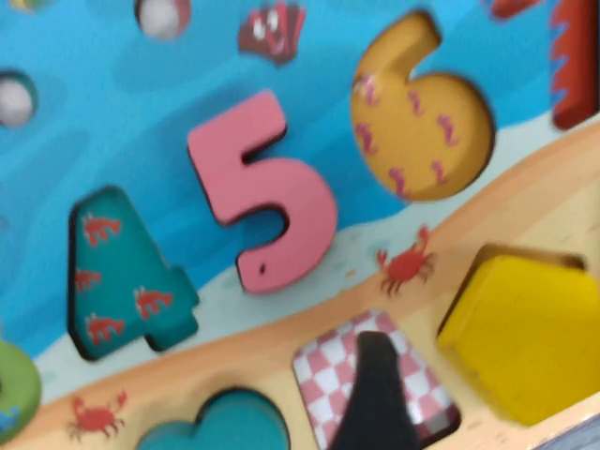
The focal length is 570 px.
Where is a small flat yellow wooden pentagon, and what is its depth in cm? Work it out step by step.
Pixel: (525, 337)
Endpoints: (518, 247), (518, 422)
Size in pixels = 422 - 247 = 175 px
Actual size ≈ 3.7 cm
Distance = focal length · actual size / size in pixels = 570 · 3.7 / 175 = 12.1 cm
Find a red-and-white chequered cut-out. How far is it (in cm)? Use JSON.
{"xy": [329, 361], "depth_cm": 13.6}
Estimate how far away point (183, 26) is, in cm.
12.5
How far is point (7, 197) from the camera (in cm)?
12.7
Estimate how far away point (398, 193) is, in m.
0.130
